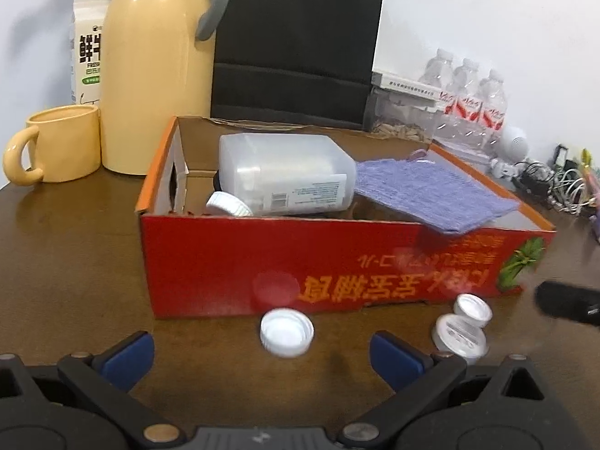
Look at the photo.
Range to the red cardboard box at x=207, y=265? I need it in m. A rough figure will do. About 0.18 m.
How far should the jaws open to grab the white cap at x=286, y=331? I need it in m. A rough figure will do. Best guess: 0.03 m.
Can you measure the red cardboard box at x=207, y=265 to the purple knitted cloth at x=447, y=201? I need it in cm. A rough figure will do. Around 15 cm.
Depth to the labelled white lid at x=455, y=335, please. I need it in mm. 193 mm from the camera.
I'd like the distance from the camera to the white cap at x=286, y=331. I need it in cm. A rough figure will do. It's about 19 cm away.
